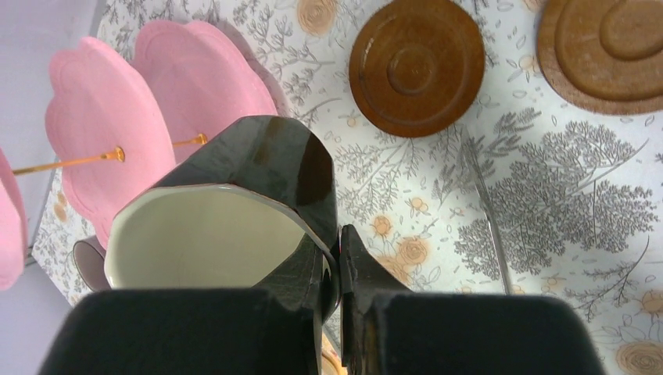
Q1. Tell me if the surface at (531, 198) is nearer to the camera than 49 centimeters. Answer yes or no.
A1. yes

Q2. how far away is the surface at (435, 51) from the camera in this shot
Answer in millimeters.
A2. Its depth is about 262 millimeters.

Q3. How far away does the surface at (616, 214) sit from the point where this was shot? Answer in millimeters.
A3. Somewhere near 249 millimeters.

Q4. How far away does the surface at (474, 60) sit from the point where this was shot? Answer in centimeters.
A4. Its depth is about 25.0 centimeters.

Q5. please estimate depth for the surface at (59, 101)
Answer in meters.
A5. About 0.333 meters from the camera.

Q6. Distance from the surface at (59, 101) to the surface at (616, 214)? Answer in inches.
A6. Straight line: 19.8 inches.

